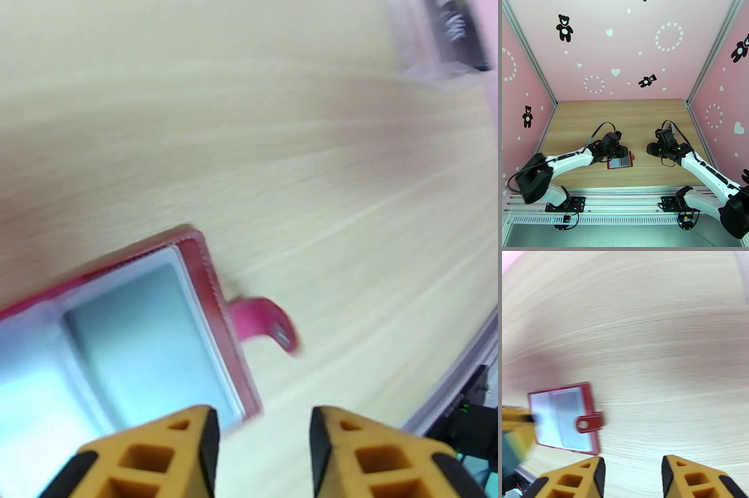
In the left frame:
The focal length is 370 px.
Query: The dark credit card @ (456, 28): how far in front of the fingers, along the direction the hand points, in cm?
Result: about 27.4 centimeters
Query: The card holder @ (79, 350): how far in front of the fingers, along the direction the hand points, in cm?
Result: about 3.6 centimeters
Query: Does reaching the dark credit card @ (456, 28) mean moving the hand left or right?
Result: right
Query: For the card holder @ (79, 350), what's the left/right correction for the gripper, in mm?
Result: 73 millimeters to the left
